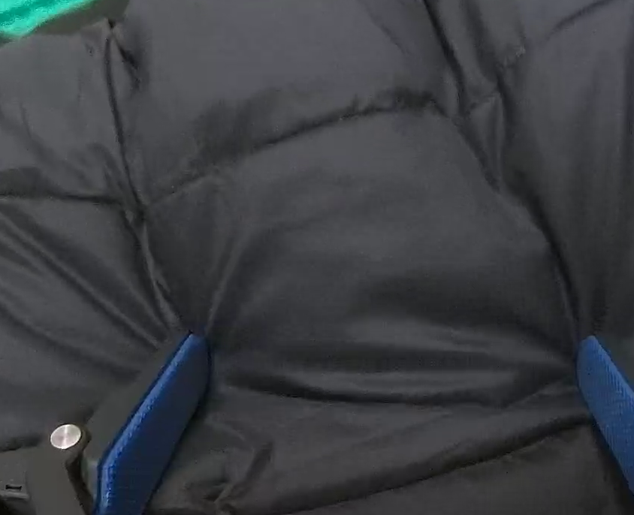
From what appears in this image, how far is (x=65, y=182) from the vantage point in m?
0.11

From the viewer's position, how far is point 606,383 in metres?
0.08

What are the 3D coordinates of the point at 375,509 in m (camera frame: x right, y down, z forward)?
(0.009, 0.049, 0.079)

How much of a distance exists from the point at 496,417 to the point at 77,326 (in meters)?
0.10

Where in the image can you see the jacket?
(357,164)

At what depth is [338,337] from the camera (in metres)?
0.10

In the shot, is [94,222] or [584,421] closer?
[584,421]

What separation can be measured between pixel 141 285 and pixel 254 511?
2.48 inches

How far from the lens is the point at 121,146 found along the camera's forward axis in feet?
0.38

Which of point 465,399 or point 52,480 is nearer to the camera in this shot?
point 52,480

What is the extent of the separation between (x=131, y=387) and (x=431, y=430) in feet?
0.20

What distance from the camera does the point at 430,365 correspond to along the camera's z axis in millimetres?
93

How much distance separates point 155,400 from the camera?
85mm

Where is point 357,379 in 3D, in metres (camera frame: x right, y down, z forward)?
(0.008, 0.026, 0.096)

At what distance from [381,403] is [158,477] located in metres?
0.05

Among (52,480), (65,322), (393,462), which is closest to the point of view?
(52,480)

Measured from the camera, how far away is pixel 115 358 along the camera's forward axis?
0.11 metres

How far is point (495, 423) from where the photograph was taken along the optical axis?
8.6cm
